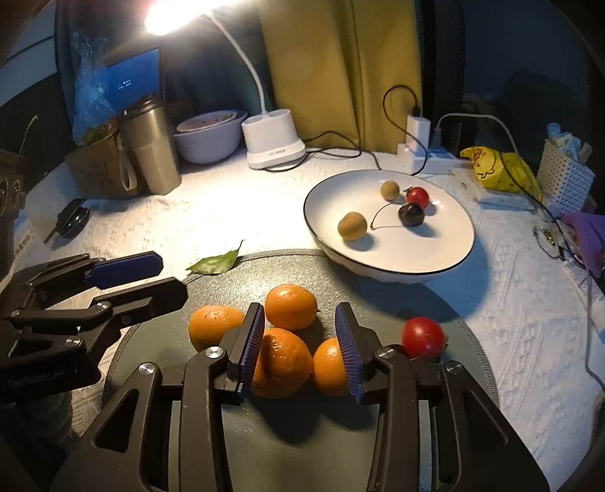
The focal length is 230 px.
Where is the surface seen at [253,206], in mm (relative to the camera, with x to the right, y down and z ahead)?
(-59, -53, 292)

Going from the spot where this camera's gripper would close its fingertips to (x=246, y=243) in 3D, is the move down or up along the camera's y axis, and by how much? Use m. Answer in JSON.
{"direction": "up", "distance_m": 0.041}

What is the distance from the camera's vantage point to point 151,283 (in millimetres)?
103

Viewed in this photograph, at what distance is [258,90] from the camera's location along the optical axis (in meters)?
0.337

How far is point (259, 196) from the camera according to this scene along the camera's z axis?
310mm

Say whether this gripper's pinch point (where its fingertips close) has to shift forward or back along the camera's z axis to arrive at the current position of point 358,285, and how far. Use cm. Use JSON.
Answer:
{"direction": "forward", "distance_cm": 6.0}

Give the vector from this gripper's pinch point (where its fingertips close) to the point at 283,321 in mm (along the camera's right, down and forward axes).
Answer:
(-12, 13, 21)

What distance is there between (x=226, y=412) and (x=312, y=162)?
0.367 meters

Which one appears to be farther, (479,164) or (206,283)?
(479,164)

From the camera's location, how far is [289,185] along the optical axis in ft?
1.059

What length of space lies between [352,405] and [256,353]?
78 millimetres

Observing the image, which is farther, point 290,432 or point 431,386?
point 290,432

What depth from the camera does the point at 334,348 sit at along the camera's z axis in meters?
0.125

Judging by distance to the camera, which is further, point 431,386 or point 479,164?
point 479,164

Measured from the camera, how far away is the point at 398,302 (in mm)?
173

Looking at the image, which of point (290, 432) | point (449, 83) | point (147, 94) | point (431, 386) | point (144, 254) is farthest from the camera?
point (147, 94)

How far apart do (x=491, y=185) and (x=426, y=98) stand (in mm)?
222

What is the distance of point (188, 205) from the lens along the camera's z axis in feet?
1.005

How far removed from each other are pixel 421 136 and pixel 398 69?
0.389 feet

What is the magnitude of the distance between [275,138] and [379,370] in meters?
0.391

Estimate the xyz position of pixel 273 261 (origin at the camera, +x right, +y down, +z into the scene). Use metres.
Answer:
(-0.024, 0.013, 0.219)

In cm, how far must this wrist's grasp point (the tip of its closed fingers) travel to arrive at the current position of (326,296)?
6.0

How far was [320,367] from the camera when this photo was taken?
120 millimetres

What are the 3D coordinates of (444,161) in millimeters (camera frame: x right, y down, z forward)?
(236, -140, 310)

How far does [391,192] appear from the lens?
258 millimetres

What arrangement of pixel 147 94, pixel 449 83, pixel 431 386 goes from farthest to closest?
pixel 147 94
pixel 449 83
pixel 431 386

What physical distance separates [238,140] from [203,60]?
0.729ft
